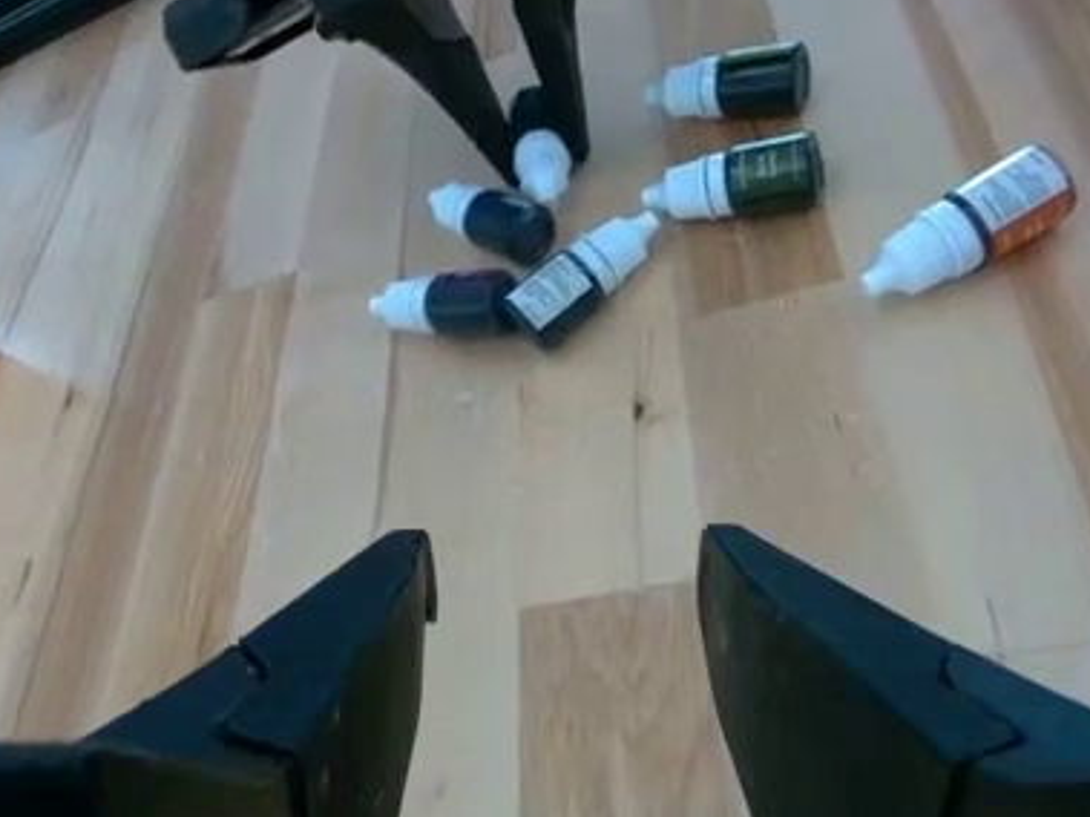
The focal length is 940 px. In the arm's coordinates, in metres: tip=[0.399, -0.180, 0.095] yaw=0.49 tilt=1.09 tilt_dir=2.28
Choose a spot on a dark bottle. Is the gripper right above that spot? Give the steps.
Dark bottle: at (498, 220)
Spot straight below the gripper: (736, 813)
Error right in the image ≈ -0.038 m
Error up in the image ≈ 0.169 m
Image right, in the arm's axes = (cos(yaw), sin(yaw)) = (cos(0.49), sin(0.49)) = (0.882, 0.471)
Image up, in the arm's axes = (-sin(yaw), cos(yaw)) = (-0.471, 0.882)
Move = error right · image right + error up · image up = -0.038 · (0.882, 0.471) + 0.169 · (-0.471, 0.882) = (-0.113, 0.131) m
Target = tip + move = (0.399, -0.180) + (-0.113, 0.131) = (0.286, -0.049) m
Distance to move = √((-0.113)² + 0.131²) = 0.173 m
Lined up (within 0.02 m)? 0.173 ≥ 0.02, so no
